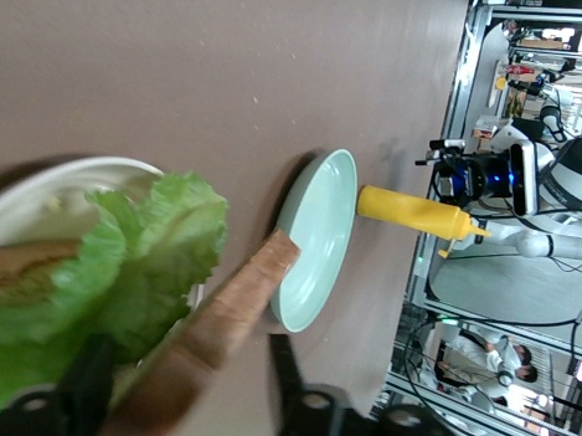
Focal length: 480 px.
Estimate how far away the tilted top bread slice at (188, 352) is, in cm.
14.1
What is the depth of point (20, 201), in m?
0.198
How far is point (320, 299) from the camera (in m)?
0.579
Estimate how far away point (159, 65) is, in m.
0.274
